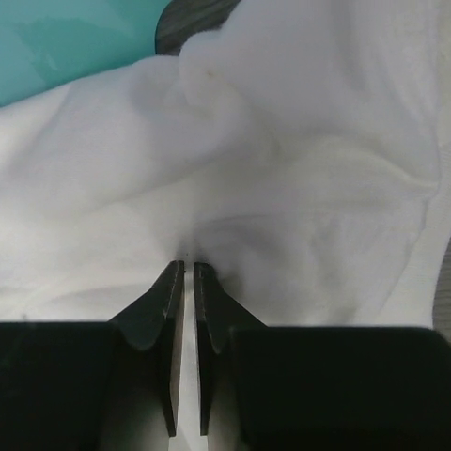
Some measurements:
Ignoring sideways offset, the white cloth at 288,154 is ahead of the fingertips along the approach axis by 1.1 centimeters.
For the fingers to line up with the white cloth at 288,154, the hand should shift 3.3 centimeters right.
